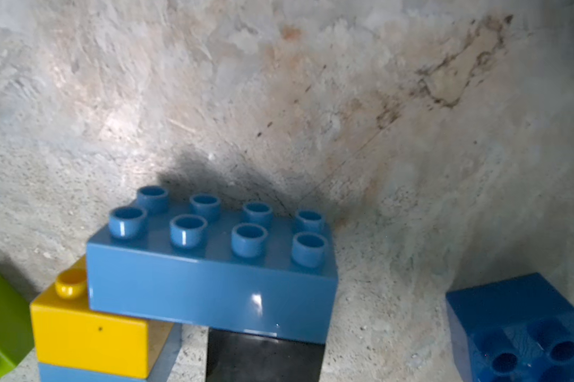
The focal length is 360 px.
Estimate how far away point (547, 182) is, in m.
0.11
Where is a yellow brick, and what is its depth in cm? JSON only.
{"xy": [83, 339], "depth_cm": 10.5}
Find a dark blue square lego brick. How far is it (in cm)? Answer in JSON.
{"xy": [514, 324], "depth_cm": 10.8}
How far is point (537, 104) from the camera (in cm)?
10.2
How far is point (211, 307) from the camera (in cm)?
9.7
